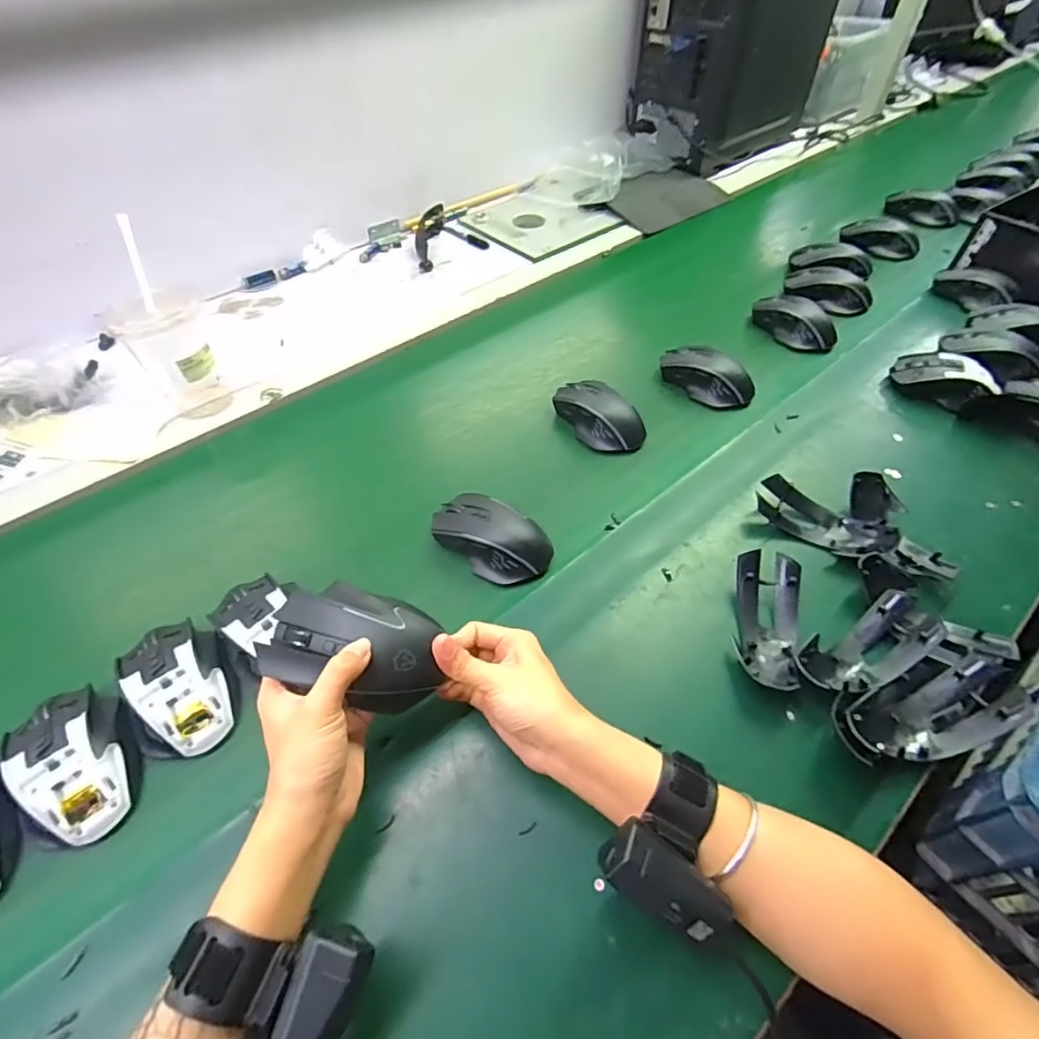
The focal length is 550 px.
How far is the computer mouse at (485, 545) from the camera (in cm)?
51.0
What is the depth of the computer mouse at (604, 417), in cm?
61.5
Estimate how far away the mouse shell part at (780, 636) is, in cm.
45.0
